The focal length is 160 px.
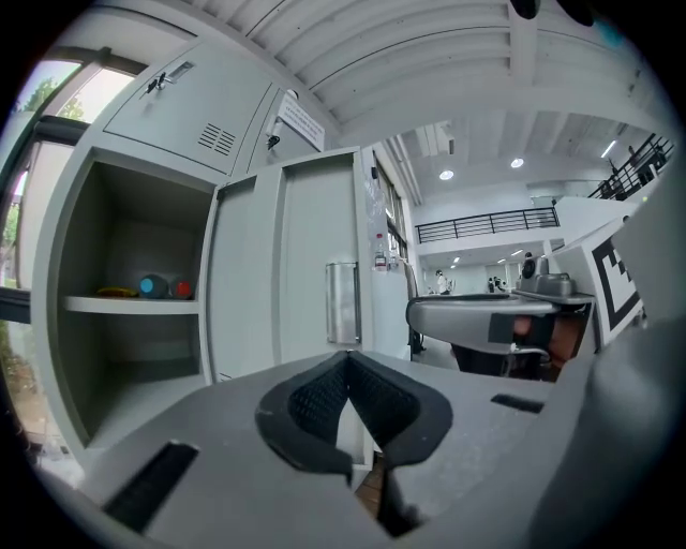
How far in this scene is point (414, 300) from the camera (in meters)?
0.12

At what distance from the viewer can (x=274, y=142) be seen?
299 millimetres

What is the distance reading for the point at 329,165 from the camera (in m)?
0.19

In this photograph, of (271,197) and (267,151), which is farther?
(267,151)

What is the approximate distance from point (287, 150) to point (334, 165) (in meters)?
0.30

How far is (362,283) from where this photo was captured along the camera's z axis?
6.38 inches

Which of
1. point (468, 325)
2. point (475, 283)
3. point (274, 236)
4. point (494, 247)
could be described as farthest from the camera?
point (475, 283)

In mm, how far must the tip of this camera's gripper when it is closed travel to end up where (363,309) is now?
52

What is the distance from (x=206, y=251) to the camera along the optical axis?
0.693ft

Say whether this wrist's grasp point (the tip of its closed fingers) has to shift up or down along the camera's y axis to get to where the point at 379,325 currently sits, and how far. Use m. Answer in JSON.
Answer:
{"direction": "down", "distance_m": 0.194}

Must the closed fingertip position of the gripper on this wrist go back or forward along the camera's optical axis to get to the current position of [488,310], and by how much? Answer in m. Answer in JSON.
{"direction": "back", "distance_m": 0.032}

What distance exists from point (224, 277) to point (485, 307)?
29.6cm

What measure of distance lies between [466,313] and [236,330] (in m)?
0.26

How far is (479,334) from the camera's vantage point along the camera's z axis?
81 mm

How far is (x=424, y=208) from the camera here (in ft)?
18.23

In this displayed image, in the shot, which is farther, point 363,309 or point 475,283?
point 475,283

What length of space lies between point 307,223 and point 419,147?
554.0 cm

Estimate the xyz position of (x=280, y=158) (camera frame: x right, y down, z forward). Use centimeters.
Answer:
(-16.5, -29.6, 34.9)

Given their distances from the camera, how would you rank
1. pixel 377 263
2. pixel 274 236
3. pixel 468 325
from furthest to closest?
pixel 377 263, pixel 274 236, pixel 468 325

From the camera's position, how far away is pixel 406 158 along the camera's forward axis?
401.0 cm

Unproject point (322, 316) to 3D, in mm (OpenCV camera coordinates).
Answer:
(-25, 48, 174)

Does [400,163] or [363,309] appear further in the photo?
[400,163]

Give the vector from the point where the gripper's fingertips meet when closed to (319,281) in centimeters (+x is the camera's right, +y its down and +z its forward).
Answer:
(-3.5, -4.4, 7.0)

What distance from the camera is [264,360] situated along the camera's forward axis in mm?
168

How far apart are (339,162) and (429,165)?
605.8 centimetres

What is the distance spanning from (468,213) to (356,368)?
6.70 metres

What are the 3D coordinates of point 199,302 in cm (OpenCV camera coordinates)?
(-22.3, 4.6, 20.0)
